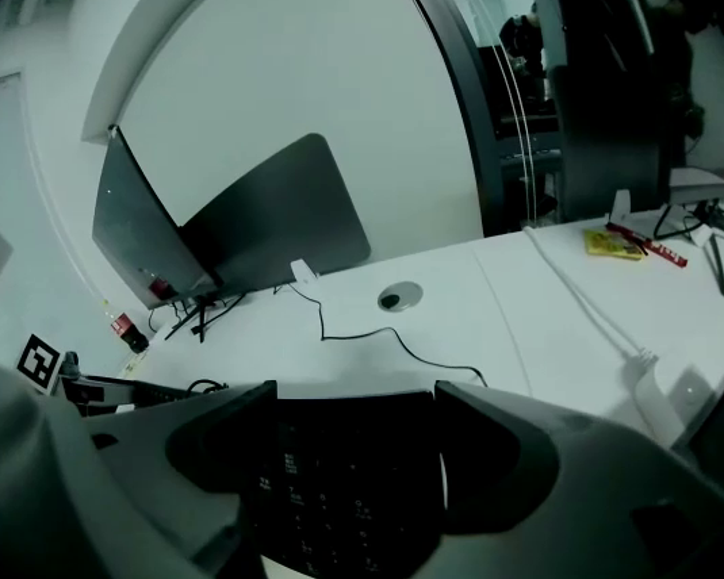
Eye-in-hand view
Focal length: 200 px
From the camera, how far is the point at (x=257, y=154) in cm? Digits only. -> 47.6
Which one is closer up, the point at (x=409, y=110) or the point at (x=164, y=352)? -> point at (x=409, y=110)
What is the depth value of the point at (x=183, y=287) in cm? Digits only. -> 39.1
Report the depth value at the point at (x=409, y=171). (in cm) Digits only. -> 45.7
